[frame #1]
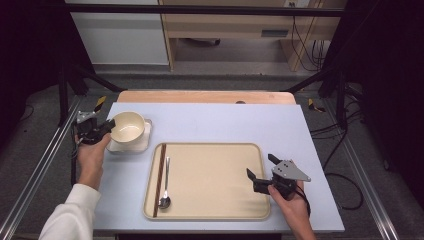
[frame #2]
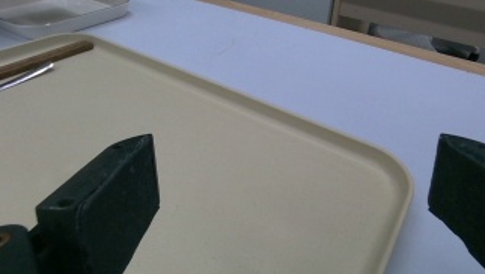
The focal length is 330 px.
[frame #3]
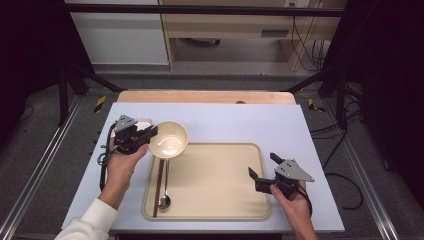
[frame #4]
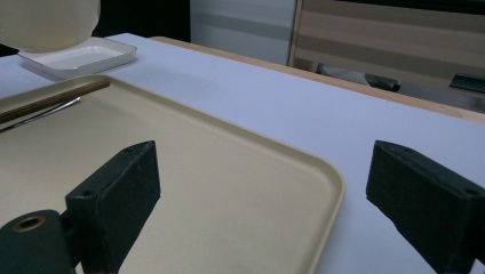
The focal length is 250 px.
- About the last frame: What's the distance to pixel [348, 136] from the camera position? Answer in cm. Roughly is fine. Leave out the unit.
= 29
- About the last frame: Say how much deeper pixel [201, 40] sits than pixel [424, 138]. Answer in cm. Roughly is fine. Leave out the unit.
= 146
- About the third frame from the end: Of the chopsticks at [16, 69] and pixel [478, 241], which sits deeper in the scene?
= chopsticks at [16, 69]
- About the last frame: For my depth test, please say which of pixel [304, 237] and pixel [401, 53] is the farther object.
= pixel [401, 53]
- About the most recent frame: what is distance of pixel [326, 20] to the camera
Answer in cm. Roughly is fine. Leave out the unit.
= 130
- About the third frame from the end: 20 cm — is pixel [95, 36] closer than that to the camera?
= no
